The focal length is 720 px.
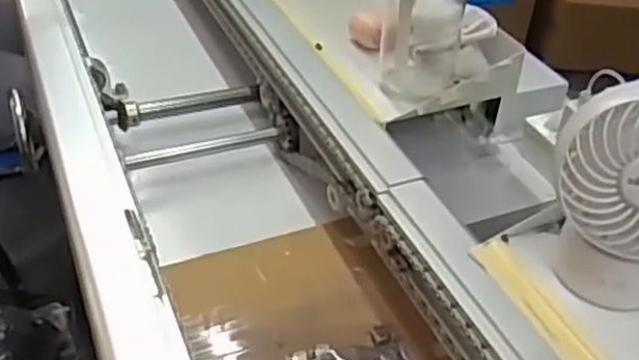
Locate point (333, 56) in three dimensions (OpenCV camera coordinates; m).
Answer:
(0.015, -0.128, 0.746)

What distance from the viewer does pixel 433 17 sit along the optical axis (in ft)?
2.341

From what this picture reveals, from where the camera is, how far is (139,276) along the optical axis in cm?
49.9

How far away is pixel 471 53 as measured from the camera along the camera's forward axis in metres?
0.713

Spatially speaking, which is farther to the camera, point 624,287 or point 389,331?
point 389,331

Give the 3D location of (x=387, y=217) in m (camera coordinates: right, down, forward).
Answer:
(0.054, 0.029, 0.571)

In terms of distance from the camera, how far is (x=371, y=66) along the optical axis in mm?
727

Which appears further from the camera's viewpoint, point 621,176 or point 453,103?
point 453,103

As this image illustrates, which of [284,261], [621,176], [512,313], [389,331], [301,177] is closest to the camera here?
[621,176]

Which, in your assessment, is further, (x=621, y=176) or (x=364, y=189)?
(x=364, y=189)

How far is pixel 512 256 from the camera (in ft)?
1.717

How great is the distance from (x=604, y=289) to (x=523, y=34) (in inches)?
70.84

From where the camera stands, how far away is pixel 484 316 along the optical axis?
485 millimetres

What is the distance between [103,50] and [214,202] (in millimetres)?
410

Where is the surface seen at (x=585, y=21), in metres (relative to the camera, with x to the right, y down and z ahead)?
(0.716, -0.427, 1.887)

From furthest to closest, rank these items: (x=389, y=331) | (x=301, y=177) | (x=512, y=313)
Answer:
(x=301, y=177)
(x=389, y=331)
(x=512, y=313)

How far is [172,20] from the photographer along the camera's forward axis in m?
1.059

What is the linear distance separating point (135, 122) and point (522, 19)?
1.623 m

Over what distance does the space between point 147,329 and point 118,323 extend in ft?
0.060

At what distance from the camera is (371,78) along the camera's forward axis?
71.5 cm

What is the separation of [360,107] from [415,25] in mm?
120

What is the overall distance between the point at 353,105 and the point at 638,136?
303 mm

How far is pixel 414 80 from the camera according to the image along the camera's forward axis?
70.6cm
